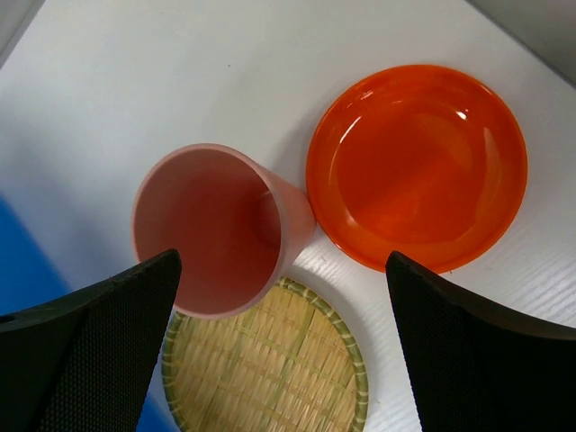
Position of the pink cup w.r.t. the fingertips, camera axes x right, y up, z backward, in cm. -4.0, 1.0, -13.5
